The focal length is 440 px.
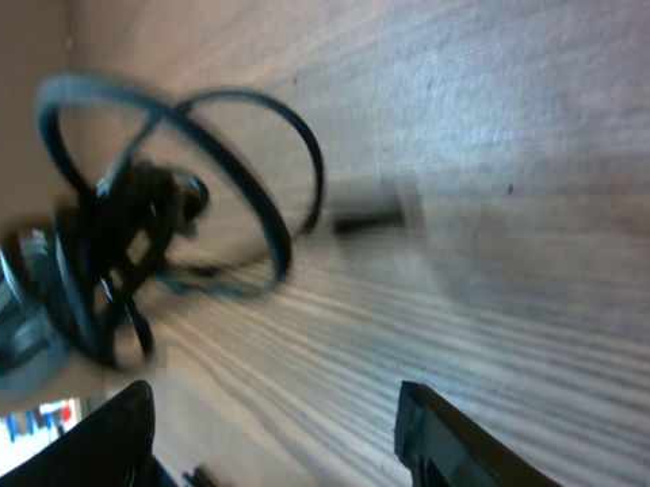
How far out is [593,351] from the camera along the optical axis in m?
0.159

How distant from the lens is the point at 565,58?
15.5cm

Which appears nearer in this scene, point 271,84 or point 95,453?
point 95,453

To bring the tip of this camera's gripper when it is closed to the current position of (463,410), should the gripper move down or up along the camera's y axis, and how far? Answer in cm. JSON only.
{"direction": "down", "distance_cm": 3.9}

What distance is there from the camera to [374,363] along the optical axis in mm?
238

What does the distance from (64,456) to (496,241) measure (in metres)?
0.163

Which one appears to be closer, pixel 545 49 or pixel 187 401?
pixel 545 49

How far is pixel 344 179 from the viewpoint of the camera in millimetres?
239

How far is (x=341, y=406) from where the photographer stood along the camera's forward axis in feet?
0.860

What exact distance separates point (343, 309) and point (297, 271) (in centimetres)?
4.4

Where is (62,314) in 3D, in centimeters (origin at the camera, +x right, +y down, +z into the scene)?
(-7.5, 2.0, 11.9)

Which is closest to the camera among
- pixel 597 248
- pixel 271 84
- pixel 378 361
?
pixel 597 248

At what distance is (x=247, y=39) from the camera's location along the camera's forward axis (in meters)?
0.294

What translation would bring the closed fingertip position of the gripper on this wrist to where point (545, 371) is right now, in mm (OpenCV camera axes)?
(91, 13, 78)

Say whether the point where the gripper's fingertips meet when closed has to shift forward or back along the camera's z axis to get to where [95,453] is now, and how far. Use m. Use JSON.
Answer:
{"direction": "back", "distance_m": 0.031}

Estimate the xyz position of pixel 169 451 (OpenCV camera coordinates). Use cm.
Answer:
(-18.7, 25.1, 51.2)

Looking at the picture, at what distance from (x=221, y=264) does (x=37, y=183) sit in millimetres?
480

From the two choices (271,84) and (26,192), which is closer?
(271,84)

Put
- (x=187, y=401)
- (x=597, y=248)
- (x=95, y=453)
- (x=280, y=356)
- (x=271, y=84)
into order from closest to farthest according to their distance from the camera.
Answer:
(x=95, y=453)
(x=597, y=248)
(x=271, y=84)
(x=280, y=356)
(x=187, y=401)

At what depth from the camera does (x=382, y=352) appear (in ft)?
0.764

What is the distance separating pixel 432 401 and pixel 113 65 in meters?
0.575

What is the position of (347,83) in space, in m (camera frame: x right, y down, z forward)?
(0.011, -0.083, 0.230)

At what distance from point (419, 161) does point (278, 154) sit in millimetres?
108

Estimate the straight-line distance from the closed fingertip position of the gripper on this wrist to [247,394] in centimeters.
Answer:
27.3

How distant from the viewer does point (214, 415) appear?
40.0cm

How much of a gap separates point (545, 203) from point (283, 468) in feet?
0.853

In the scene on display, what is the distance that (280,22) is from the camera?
0.266 metres
